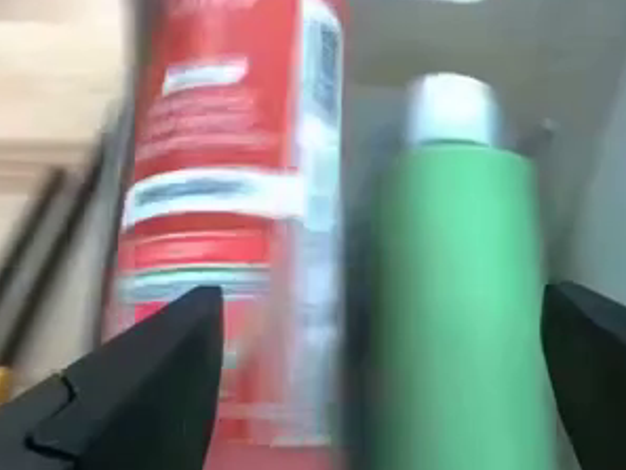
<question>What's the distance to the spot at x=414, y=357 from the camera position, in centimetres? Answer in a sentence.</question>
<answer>Relative to the camera, the spot at x=414, y=357 sits at a depth of 18.3 cm.</answer>
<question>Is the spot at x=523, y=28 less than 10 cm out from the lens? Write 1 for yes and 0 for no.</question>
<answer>0</answer>
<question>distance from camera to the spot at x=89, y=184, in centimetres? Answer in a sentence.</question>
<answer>Looking through the camera, the spot at x=89, y=184 is about 22.2 cm away.</answer>
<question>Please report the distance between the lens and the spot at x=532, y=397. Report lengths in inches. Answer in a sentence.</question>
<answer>Seen from the camera, the spot at x=532, y=397 lies at a depth of 7.1 in.</answer>
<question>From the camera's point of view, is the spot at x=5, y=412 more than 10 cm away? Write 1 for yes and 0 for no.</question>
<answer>0</answer>
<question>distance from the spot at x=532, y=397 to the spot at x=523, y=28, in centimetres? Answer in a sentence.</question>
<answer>A string stretched from the spot at x=532, y=397 to the spot at x=523, y=28 would measure 10.4 cm.</answer>
